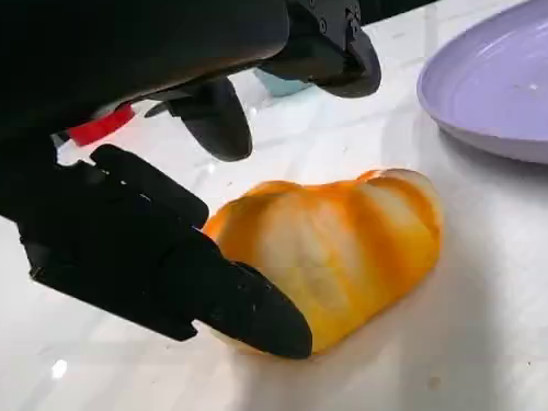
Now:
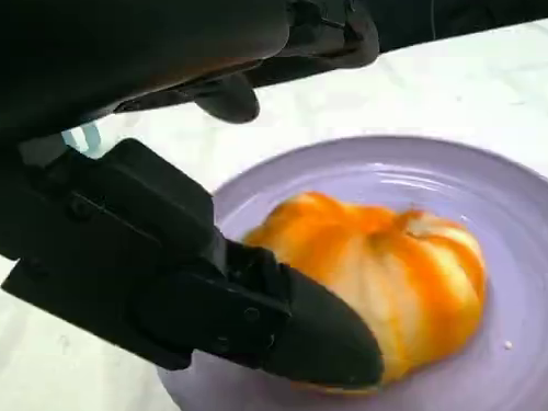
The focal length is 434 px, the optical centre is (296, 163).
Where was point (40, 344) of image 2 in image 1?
[326, 155]
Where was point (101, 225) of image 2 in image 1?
on the gripper
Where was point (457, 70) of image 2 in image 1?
out of view
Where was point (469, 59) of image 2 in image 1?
out of view
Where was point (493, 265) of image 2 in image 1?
out of view
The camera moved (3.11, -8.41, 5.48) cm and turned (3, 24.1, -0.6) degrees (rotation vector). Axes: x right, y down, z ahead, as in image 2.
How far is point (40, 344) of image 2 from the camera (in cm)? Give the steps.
Match in image 1: (326, 155)
Lens distortion: small
With the camera's turn undone = (326, 155) rotated by (-3, -24.1, 0.6) degrees = (137, 178)
Disparity in y = 178 − 344 = -166 px
Pixels from centre = 178 − 163 = 15 px
Depth = (focal length × move down − pixels from centre × move ahead) ÷ disparity = (434 × (-8.41) − 15 × 5.48) ÷ (-166) = (-3649.94 − 82.2) ÷ (-166) = -3732.14 ÷ (-166) = 22.5 cm
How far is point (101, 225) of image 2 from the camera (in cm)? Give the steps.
Match in image 1: it moves with the camera, so can't triangulate
Depth by eye ≈ 8.4 cm
